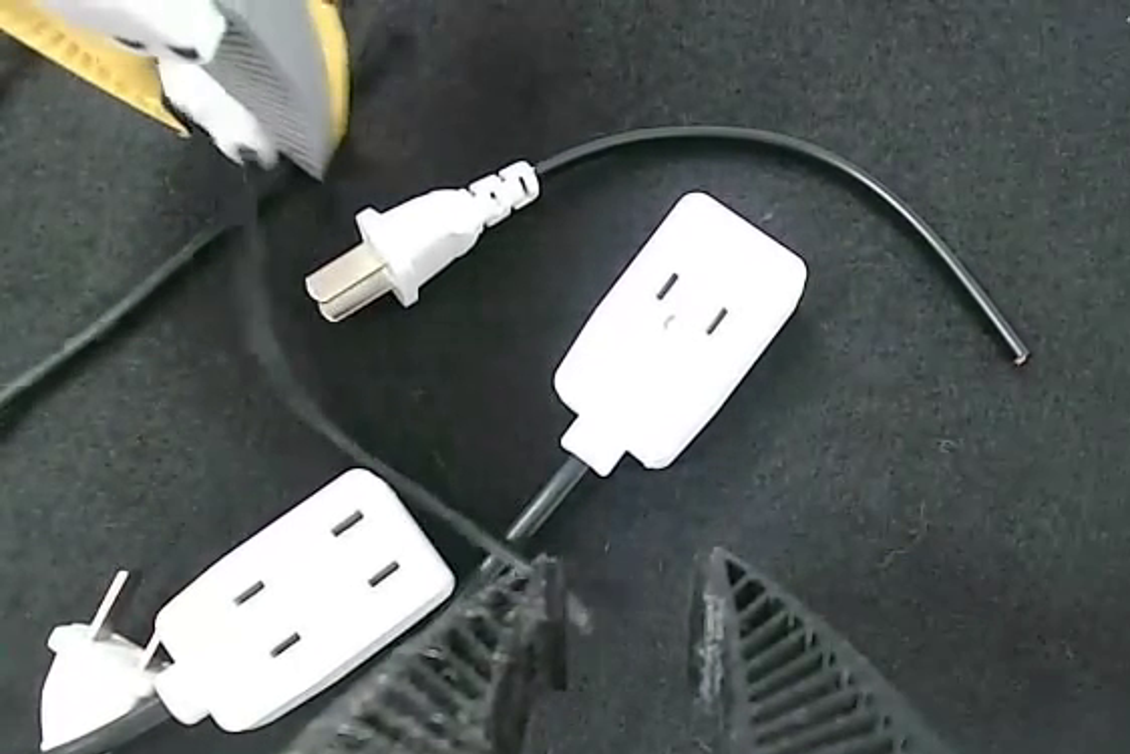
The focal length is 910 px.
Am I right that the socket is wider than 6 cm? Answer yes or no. no
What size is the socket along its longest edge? approximately 5.6 cm
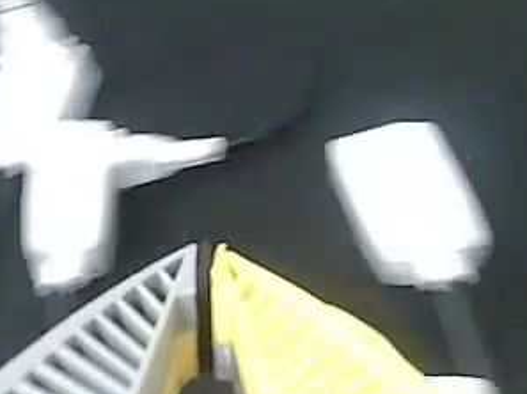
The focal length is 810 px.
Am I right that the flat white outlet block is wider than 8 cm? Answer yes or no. no
